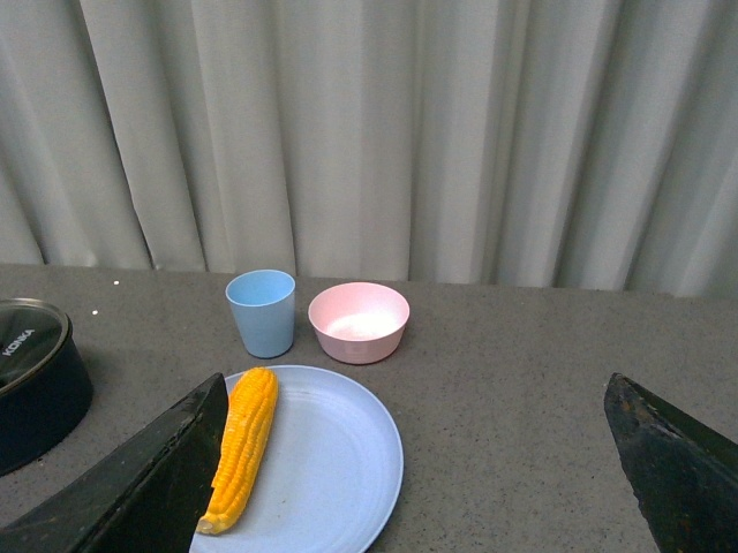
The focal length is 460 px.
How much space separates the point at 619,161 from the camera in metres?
0.59

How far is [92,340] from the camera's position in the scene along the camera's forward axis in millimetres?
571

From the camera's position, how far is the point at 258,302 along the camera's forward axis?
55.3cm

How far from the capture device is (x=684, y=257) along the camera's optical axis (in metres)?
0.64

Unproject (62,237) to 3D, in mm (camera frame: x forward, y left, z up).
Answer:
(717, 484, 70)

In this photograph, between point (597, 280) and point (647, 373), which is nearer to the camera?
point (647, 373)

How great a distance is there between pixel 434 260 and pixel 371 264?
9.5 cm

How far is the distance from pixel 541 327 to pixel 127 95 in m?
0.59

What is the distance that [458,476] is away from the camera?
399 millimetres

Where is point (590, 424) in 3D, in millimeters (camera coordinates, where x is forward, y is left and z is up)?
(448, -217, -140)

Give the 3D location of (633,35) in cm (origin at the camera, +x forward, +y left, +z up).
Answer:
(53.4, -31.0, 29.0)

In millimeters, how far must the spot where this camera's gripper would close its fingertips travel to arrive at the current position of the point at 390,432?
331

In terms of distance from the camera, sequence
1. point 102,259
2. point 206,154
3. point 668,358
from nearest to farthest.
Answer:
point 668,358 → point 206,154 → point 102,259

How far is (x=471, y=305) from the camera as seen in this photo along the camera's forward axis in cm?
63.2

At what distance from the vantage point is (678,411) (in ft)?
0.28

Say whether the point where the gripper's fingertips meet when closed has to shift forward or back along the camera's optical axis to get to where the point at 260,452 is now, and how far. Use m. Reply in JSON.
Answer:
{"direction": "forward", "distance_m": 0.287}

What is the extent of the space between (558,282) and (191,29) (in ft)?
2.01

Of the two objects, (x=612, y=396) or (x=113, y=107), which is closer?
(x=612, y=396)

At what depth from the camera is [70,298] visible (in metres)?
0.65

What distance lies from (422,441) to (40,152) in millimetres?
647

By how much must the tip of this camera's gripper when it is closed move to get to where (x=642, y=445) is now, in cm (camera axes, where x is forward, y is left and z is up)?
(-1.4, -4.4, -0.9)

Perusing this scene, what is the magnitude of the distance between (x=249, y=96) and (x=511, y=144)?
347 mm

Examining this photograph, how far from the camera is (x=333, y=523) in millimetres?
358

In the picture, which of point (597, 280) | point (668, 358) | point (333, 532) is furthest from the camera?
point (597, 280)

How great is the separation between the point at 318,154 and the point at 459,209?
0.675 ft

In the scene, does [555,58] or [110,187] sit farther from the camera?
[110,187]

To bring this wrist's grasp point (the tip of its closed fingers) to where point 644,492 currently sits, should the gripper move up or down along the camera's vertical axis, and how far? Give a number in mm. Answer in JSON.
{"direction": "down", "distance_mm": 18}
